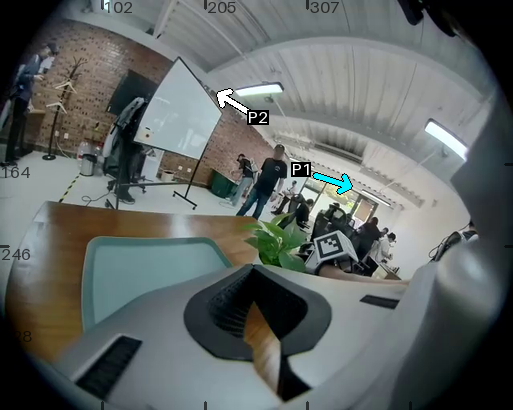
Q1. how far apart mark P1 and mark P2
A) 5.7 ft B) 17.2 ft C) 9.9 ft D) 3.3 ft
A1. B

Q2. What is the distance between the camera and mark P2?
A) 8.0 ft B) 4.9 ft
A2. A

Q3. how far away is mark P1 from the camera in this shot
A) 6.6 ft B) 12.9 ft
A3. B

